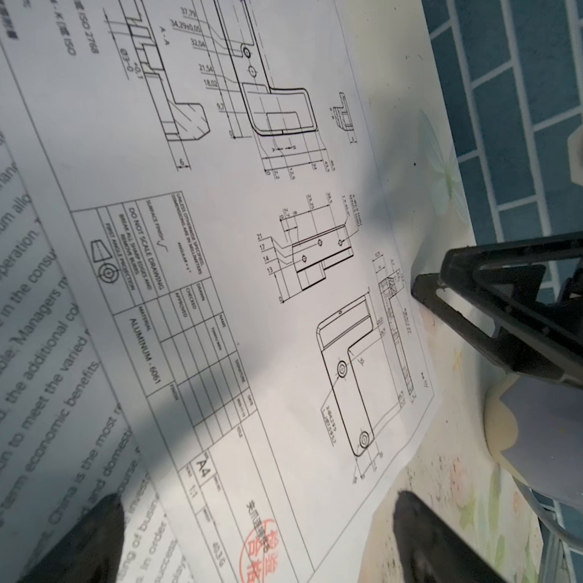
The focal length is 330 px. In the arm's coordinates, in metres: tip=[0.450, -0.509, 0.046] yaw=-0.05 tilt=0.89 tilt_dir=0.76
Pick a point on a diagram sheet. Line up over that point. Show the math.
Diagram sheet: at (257, 253)
Where the gripper would land: (203, 478)
Offset right in the picture ≈ 0.023 m
Offset up in the picture ≈ 0.080 m
Picture right, in the arm's axes = (cos(yaw), sin(yaw)) = (cos(-0.05), sin(-0.05)) = (0.999, -0.050)
Picture up, in the arm's axes = (-sin(yaw), cos(yaw)) = (0.050, 0.999)
Move = offset right × picture right + offset up × picture up = 0.023 × (0.999, -0.050) + 0.080 × (0.050, 0.999) = (0.027, 0.079) m
Target = tip + move = (0.450, -0.509) + (0.027, 0.079) = (0.477, -0.430) m
Distance to move = √(0.027² + 0.079²) = 0.083 m
Lined up before moving (within 0.02 m)? 0.083 ≥ 0.02, so no
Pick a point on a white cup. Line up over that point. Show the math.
White cup: at (549, 443)
Where the gripper would land: (203, 478)
Offset right in the picture ≈ 0.301 m
Offset up in the picture ≈ -0.025 m, ignoring height (the point only appears above the landing spot because of the viewpoint)
Picture right, in the arm's axes = (cos(yaw), sin(yaw)) = (cos(-0.05), sin(-0.05)) = (0.999, -0.050)
Picture up, in the arm's axes = (-sin(yaw), cos(yaw)) = (0.050, 0.999)
Move = offset right × picture right + offset up × picture up = 0.301 × (0.999, -0.050) + (-0.025) × (0.050, 0.999) = (0.299, -0.040) m
Target = tip + move = (0.450, -0.509) + (0.299, -0.040) = (0.749, -0.549) m
Distance to move = √(0.299² + (-0.040)²) = 0.302 m
Lined up before moving (within 0.02 m)? 0.302 ≥ 0.02, so no
